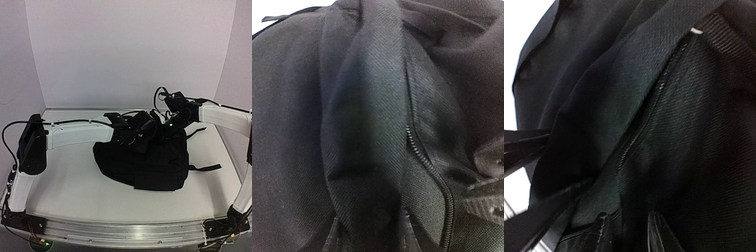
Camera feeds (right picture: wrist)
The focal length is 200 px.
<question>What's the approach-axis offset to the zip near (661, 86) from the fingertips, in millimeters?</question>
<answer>25</answer>
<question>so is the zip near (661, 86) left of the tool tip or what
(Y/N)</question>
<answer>N.</answer>
